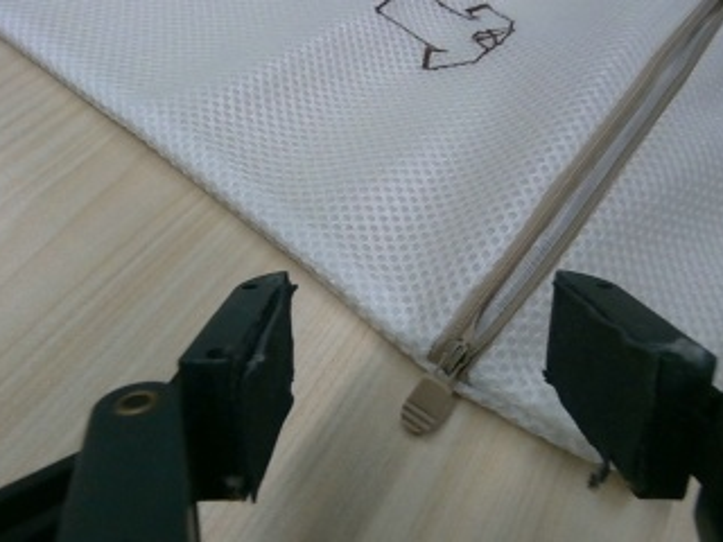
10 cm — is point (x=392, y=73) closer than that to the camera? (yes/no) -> No
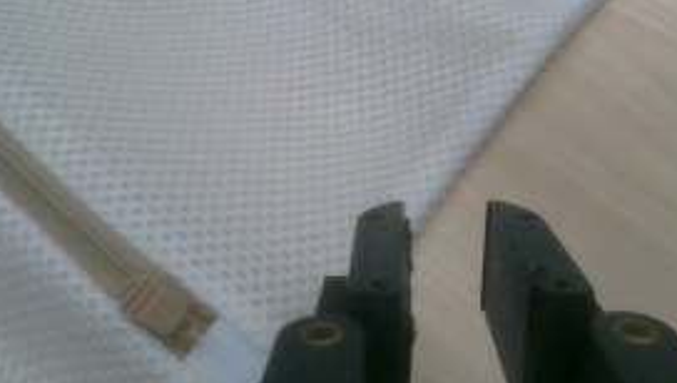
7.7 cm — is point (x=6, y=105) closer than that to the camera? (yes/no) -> No
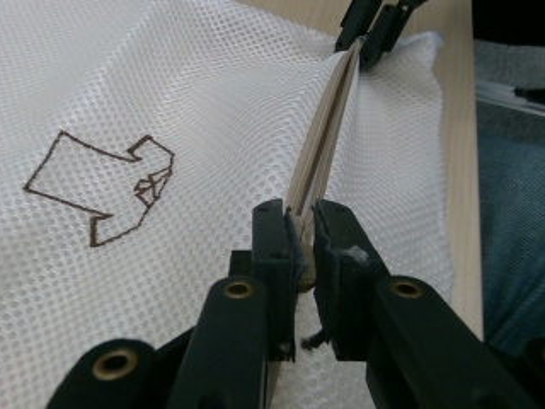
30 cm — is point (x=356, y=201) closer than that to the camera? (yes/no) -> Yes
